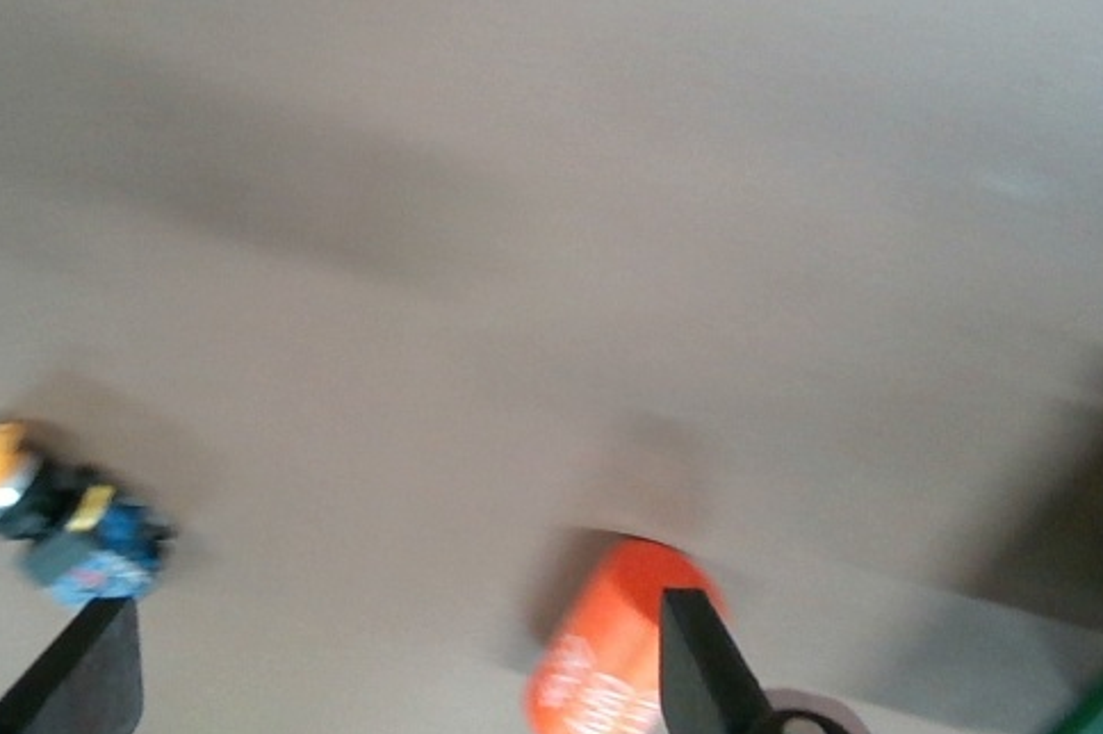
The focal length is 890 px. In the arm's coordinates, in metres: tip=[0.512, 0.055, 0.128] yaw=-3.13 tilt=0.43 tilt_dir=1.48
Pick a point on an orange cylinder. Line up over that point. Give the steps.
Orange cylinder: at (593, 696)
Going straight down, the gripper lands at: (445, 263)
Offset right in the picture ≈ 0.052 m
Offset up in the picture ≈ -0.155 m
Picture right, in the arm's axes = (cos(yaw), sin(yaw)) = (cos(-3.13), sin(-3.13)) = (-1.000, -0.012)
Picture up, in the arm's axes = (-sin(yaw), cos(yaw)) = (0.012, -1.000)
Move = offset right × picture right + offset up × picture up = 0.052 × (-1.000, -0.012) + (-0.155) × (0.012, -1.000) = (-0.054, 0.154) m
Target = tip + move = (0.512, 0.055) + (-0.054, 0.154) = (0.458, 0.209) m
Distance to move = √((-0.054)² + 0.154²) = 0.163 m
Lined up before the move (within 0.02 m)? 0.163 ≥ 0.02, so no
